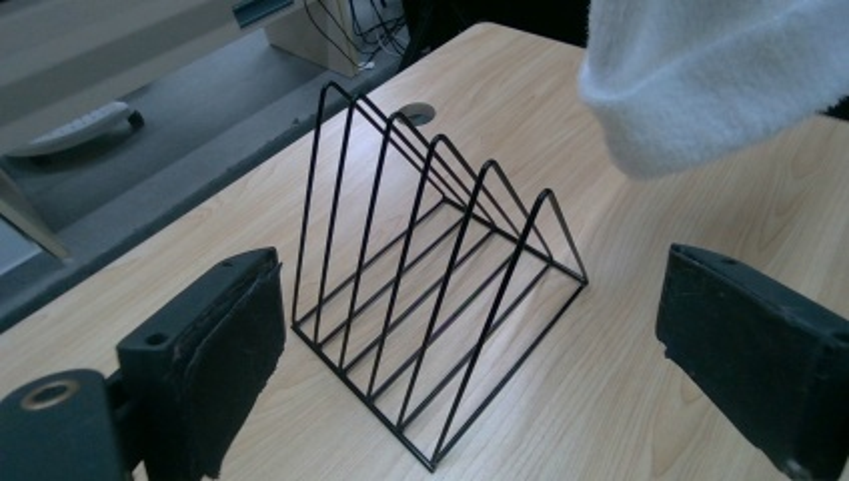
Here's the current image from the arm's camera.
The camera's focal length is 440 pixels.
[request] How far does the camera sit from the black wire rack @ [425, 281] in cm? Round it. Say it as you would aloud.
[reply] Thirty-eight centimetres.
